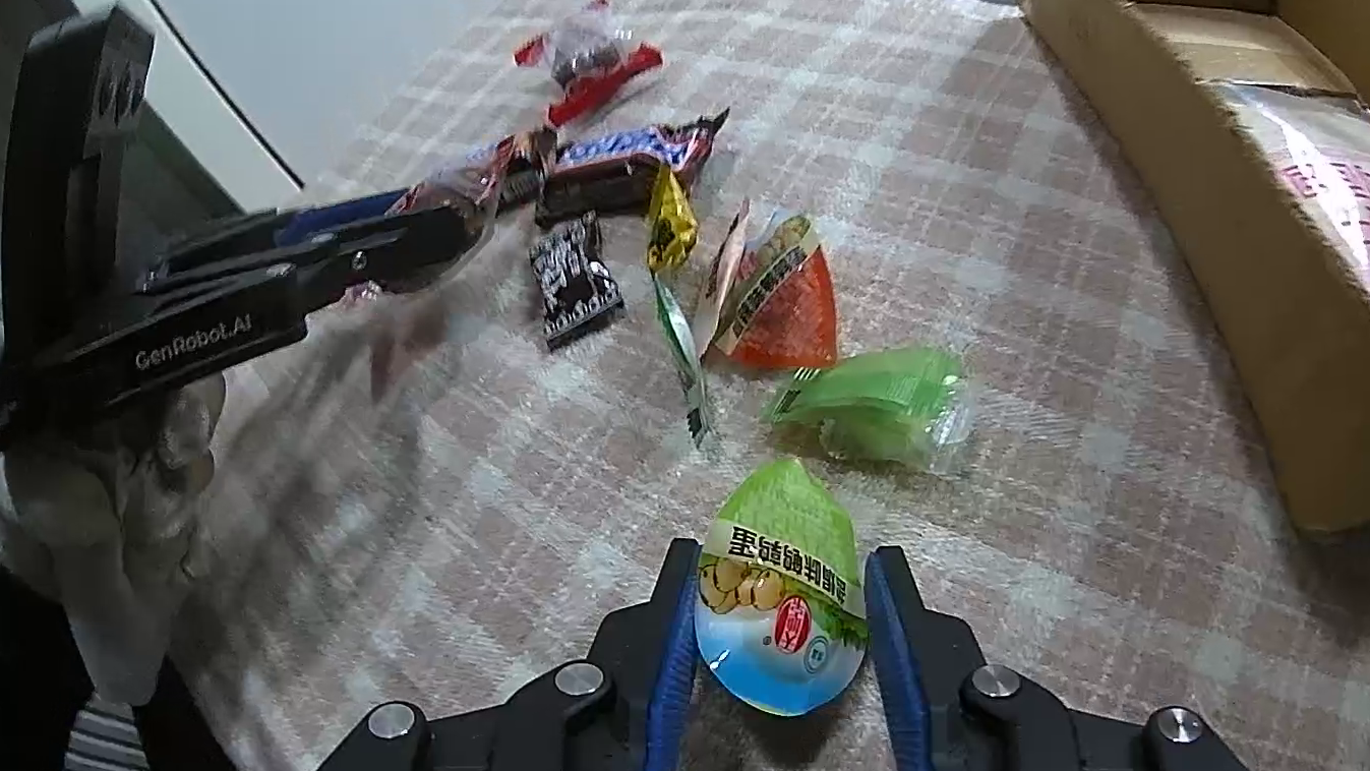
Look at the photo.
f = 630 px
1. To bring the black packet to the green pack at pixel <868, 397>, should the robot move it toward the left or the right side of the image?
Right.
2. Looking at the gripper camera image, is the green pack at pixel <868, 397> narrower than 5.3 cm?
Yes.
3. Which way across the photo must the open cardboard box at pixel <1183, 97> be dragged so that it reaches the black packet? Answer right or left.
Left.
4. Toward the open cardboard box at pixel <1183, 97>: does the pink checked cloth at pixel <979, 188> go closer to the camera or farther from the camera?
Closer.
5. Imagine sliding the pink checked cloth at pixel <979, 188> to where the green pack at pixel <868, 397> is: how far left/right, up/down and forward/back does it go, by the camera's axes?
Left 4.4 cm, down 6.6 cm, back 4.8 cm.
